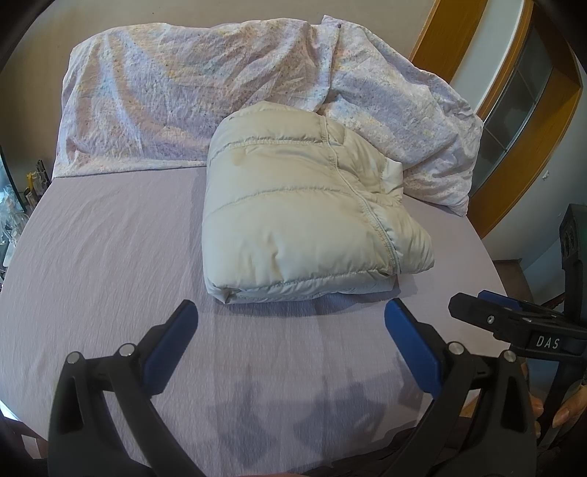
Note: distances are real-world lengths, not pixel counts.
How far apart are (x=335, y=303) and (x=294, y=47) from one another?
0.45m

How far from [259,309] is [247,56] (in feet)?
1.36

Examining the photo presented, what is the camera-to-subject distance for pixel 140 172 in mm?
338

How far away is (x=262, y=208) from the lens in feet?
0.70

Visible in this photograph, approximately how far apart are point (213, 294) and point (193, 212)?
0.475ft

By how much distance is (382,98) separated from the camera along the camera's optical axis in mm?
392

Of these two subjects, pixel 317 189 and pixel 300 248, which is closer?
pixel 300 248

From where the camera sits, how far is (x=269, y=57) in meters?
0.32

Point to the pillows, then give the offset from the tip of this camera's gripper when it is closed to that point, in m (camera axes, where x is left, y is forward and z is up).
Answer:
(191, 95), offset (0.175, 0.173, 0.280)

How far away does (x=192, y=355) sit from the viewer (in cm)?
19.6

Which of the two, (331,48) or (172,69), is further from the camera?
(331,48)

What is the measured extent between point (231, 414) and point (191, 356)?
73 millimetres

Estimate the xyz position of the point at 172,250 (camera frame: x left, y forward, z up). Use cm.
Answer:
(15.7, 26.5, -1.5)

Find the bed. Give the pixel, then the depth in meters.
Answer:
(109, 257), 0.225 meters

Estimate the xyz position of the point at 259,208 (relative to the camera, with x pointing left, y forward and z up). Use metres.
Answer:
(0.032, 0.213, 0.029)

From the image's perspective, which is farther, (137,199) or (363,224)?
(137,199)

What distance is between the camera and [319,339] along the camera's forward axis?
250 millimetres

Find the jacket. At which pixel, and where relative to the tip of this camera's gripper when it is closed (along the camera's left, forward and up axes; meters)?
(304, 217), offset (-0.011, 0.084, 0.055)

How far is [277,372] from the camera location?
8.38 inches

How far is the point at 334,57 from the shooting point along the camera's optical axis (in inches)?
13.82
